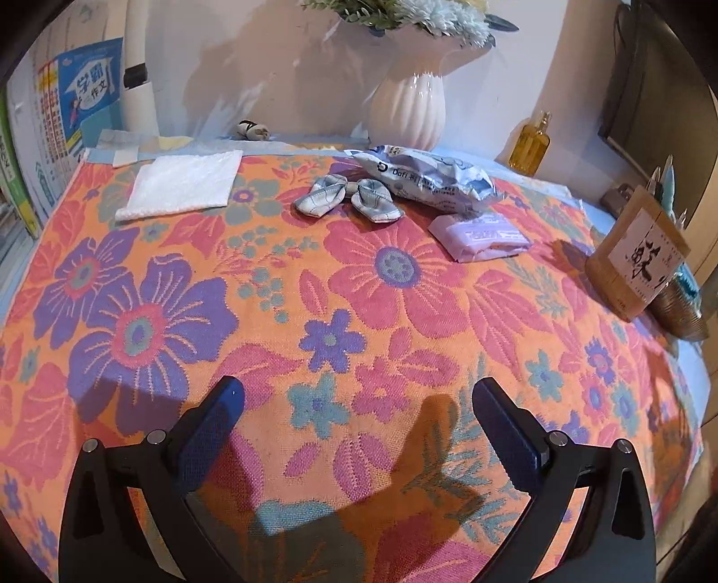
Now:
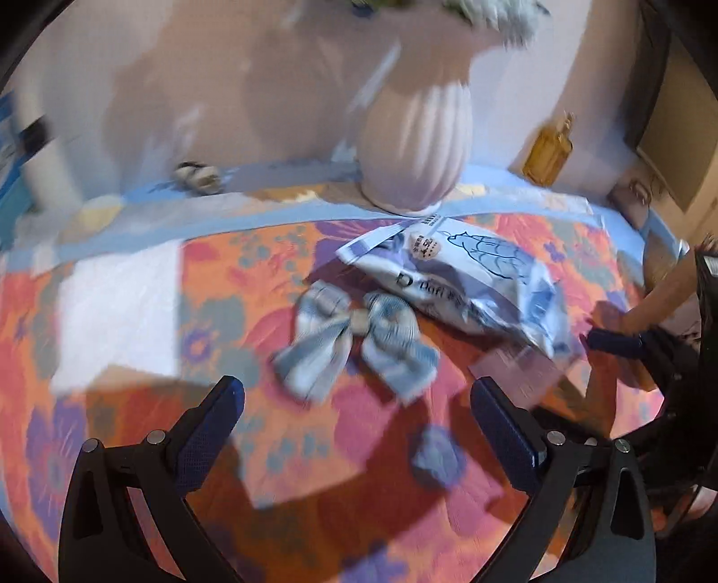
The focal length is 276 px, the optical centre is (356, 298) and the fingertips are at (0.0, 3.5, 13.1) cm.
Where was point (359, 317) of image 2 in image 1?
[352, 184]
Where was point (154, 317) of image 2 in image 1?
[215, 182]
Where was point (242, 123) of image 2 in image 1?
[289, 101]
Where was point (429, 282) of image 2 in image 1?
[398, 169]
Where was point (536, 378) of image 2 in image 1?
[480, 233]
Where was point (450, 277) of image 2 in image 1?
[411, 164]
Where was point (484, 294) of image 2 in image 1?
[432, 173]
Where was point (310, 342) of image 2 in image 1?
[318, 192]
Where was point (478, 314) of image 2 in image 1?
[429, 184]
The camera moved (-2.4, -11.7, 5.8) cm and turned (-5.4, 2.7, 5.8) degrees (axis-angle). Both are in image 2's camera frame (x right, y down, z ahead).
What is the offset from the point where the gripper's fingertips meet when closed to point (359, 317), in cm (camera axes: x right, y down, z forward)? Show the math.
Match in image 1: (352, 184)
Lens distortion: small
Without the rotation = (352, 184) rotated by (5.4, -2.7, -5.8) degrees = (325, 154)
Disparity in y = 154 - 317 = -163 px
Pixels from centre = 154 - 298 = -144 px
Depth = (focal length * move down - pixels from centre * move ahead) / disparity = (276 * (-11.7) - (-144) * 5.8) / (-163) = (-3229.2 - (-835.2)) / (-163) = -2394 / (-163) = 14.7 cm
Right of the camera = (x - centre x) * depth / focal length = (359 - 356) * 14.7 / 276 = 0.2 cm
Down from the camera = (y - centre y) * depth / focal length = (317 - 298) * 14.7 / 276 = 1.0 cm
From the fingertips = (right, down, depth) - fingertips = (0.2, 1.0, 14.7) - (0.0, 3.5, 13.1) = (0.2, -2.5, 1.6) cm
Between the fingers? no
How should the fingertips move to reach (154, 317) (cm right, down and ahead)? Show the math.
Match in image 1: (215, 182)
Lens distortion: too large to triangulate
Estimated depth: about 12.8 cm
Right of the camera: about -11.7 cm
Down from the camera: about 1.1 cm
From the fingertips = (right, down, depth) - fingertips = (-11.7, 1.1, 12.8) - (0.0, 3.5, 13.1) = (-11.7, -2.4, -0.3) cm
Between the fingers? no
